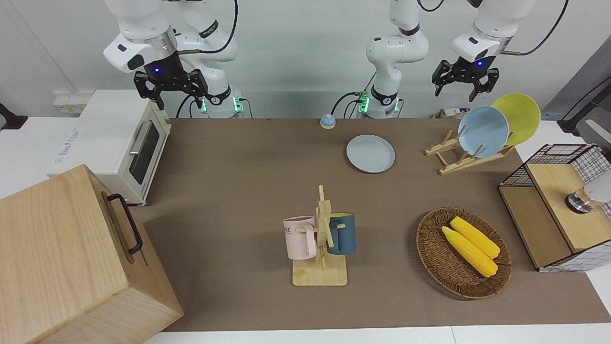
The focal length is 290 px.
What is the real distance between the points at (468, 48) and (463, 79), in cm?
14.0
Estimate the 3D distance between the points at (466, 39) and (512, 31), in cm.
8.6
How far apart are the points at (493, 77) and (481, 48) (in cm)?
14.3
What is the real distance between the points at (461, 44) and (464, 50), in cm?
1.6
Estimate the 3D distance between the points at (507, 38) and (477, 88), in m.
0.17
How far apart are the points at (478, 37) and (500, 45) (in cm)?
5.1
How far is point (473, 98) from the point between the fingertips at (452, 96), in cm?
5.3
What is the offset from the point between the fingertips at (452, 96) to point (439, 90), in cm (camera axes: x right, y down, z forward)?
-4.8, -1.3, -2.2
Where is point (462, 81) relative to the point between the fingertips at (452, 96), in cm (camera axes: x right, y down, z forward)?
-0.5, -2.4, -5.9
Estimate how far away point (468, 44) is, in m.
0.64
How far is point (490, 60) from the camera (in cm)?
68.7
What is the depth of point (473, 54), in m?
0.64
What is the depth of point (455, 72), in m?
0.75
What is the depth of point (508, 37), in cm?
62.6
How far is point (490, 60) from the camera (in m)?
0.69
